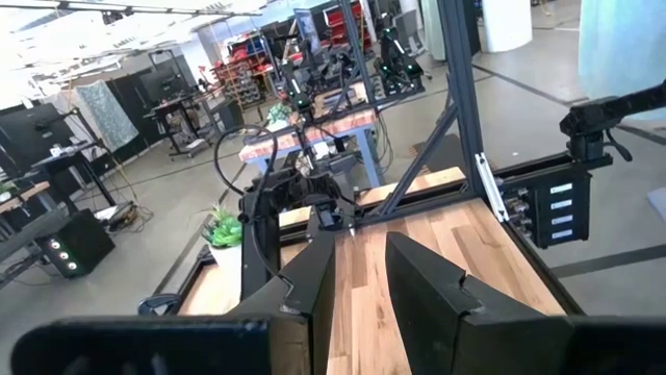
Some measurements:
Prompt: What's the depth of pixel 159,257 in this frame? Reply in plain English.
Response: 3.03 m from the camera.

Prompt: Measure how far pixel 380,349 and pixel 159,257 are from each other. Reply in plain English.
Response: Just about 3.03 m.

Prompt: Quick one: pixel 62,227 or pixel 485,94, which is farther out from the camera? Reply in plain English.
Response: That would be pixel 485,94.

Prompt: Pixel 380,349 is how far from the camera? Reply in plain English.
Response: Close to 0.52 m.

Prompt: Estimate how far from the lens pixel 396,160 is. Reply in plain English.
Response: Roughly 3.10 m.

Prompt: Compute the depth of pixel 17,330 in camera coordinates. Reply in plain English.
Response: It's about 2.67 m away.

